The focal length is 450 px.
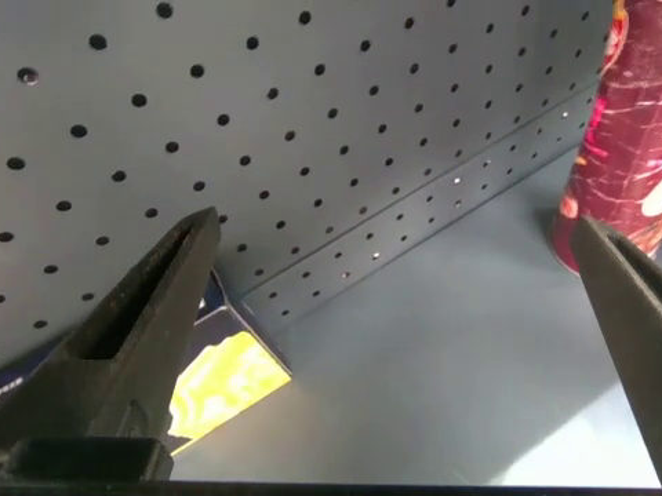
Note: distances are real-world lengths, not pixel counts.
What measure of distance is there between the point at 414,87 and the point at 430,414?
7.44 inches

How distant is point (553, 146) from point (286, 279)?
23.2cm

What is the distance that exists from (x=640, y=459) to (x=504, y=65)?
23.2 cm

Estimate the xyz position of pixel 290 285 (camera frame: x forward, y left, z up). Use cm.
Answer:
(29.9, 2.6, -2.5)

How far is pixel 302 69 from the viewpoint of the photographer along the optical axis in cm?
20.6

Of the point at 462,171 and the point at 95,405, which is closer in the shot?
the point at 95,405

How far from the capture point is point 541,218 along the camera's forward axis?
13.00 inches

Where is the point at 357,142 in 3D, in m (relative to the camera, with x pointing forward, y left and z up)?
(0.249, -0.016, 0.058)

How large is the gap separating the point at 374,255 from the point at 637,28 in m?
0.199

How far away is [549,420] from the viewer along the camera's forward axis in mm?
249

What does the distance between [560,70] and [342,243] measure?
0.606 feet

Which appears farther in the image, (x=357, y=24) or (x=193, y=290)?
(x=357, y=24)

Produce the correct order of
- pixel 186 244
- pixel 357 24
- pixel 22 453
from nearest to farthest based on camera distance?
pixel 22 453 → pixel 186 244 → pixel 357 24

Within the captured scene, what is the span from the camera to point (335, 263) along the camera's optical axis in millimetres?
306

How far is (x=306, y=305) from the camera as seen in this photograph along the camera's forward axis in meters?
0.318

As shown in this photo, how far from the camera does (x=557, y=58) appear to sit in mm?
283

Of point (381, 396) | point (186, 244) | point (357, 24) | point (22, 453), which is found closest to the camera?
point (22, 453)

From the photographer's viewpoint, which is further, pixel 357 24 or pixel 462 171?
pixel 462 171

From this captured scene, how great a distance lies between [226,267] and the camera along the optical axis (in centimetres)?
26.4

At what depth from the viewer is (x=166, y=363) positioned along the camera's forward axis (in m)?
0.097

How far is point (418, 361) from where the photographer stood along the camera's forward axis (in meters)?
0.289

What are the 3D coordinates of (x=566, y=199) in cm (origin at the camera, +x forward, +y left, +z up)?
(27.2, -14.6, 3.1)

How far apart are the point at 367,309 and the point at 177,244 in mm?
221
